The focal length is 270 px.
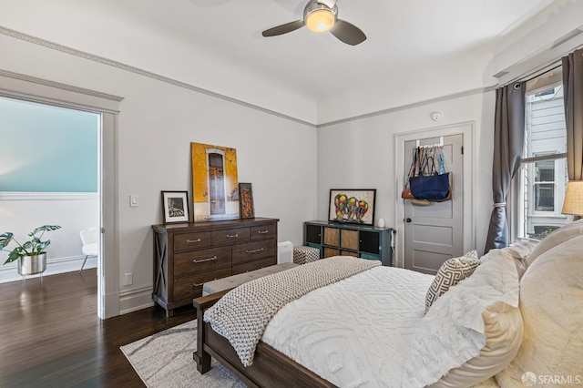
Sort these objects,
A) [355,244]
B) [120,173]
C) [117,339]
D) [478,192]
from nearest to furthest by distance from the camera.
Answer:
[117,339], [120,173], [478,192], [355,244]

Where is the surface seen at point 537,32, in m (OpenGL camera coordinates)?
(2.45, 1.61, -2.70)

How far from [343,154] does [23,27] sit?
13.6 feet

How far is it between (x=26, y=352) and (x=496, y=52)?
5574mm

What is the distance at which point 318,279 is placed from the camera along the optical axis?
2002mm

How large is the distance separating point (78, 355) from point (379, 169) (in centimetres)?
418

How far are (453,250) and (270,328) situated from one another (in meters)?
3.19

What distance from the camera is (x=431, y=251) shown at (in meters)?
3.88

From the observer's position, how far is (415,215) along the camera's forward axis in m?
4.02

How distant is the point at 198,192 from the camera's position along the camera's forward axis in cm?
344

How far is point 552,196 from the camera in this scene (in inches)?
111

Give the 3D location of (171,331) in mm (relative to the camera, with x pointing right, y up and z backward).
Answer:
(-1112, -1272, -2520)

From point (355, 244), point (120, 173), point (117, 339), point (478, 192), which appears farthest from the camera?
point (355, 244)

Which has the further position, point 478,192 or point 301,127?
point 301,127

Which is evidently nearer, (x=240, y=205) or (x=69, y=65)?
(x=69, y=65)

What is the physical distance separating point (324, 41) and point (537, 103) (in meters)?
2.44

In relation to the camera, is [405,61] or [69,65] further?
[405,61]

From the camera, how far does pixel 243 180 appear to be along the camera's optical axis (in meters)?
4.01

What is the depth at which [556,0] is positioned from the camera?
244cm

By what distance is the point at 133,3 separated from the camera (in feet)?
8.38

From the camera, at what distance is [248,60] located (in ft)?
12.0

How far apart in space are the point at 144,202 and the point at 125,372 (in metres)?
1.68

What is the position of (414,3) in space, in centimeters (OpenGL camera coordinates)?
(116, 179, -254)
